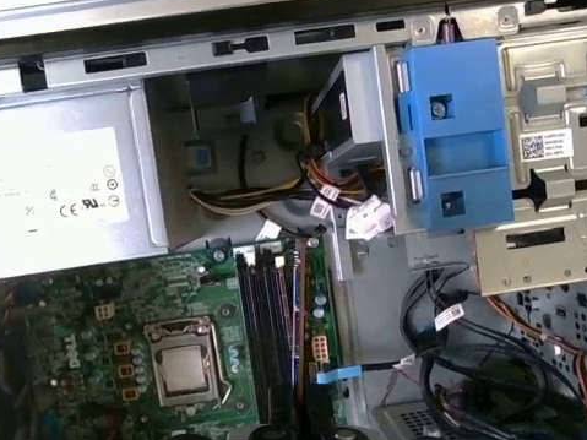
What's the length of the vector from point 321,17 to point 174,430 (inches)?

approx. 12.3 inches

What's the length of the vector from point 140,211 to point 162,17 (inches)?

approx. 3.3 inches

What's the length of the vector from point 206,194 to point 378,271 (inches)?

approx. 5.9 inches

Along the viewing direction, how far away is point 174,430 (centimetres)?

approx. 36.4 centimetres

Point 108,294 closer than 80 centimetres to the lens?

yes

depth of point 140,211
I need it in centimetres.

approx. 22.0 centimetres

